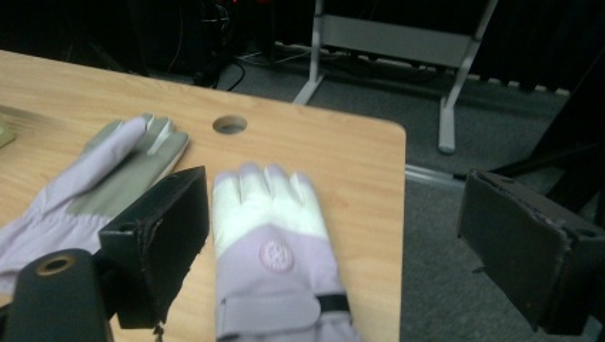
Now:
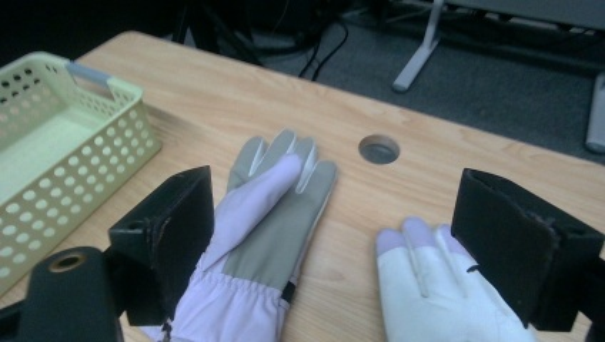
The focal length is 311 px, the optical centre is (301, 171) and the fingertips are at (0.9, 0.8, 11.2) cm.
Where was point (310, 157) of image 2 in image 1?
[164, 130]
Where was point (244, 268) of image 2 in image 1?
[87, 208]
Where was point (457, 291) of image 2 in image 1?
[268, 196]
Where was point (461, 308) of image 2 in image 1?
[269, 205]
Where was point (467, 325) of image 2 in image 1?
[271, 214]
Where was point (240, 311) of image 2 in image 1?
[77, 237]
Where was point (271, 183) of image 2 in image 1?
[116, 139]
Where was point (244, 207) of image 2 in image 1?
[88, 161]
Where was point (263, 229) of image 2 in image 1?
[112, 179]
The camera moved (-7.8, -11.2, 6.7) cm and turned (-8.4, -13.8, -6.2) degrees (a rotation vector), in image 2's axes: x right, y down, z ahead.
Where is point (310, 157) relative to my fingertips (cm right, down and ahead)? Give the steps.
Same point in image 1: (164, 130)
Lens distortion: small
With the camera's turn undone = (164, 130) rotated by (8.4, 13.8, 6.2) degrees = (251, 77)
Shift in y = 77 - 157 = -80 px
Pixels from centre = 77 - 171 = -94 px
Depth = (focal length * move down - pixels from centre * move ahead) / shift = (311 * (-11.2) - (-94) * 6.7) / (-80) = (-3483.2 - (-629.8)) / (-80) = -2853.4 / (-80) = 35.7 cm
Right of the camera = (x - centre x) * depth / focal length = (310 - 301) * 35.7 / 311 = 1.0 cm
Down from the camera = (y - centre y) * depth / focal length = (157 - 171) * 35.7 / 311 = -1.6 cm
From the fingertips = (right, down, depth) - fingertips = (1.0, -1.6, 35.7) - (0.9, 0.8, 11.2) = (0.1, -2.4, 24.5) cm
Between the fingers? no
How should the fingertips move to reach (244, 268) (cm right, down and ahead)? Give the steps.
Same point in image 1: (87, 208)
Lens distortion: small
With the camera's turn undone = (87, 208) rotated by (8.4, 13.8, 6.2) degrees = (183, 144)
Shift in y = 144 - 268 = -124 px
Pixels from centre = 144 - 171 = -27 px
Depth = (focal length * move down - pixels from centre * move ahead) / shift = (311 * (-11.2) - (-27) * 6.7) / (-124) = (-3483.2 - (-180.9)) / (-124) = -3302.3 / (-124) = 26.6 cm
Right of the camera = (x - centre x) * depth / focal length = (244 - 301) * 26.6 / 311 = -4.9 cm
Down from the camera = (y - centre y) * depth / focal length = (268 - 171) * 26.6 / 311 = 8.3 cm
From the fingertips = (right, down, depth) - fingertips = (-4.9, 8.3, 26.6) - (0.9, 0.8, 11.2) = (-5.8, 7.5, 15.4) cm
Between the fingers? no
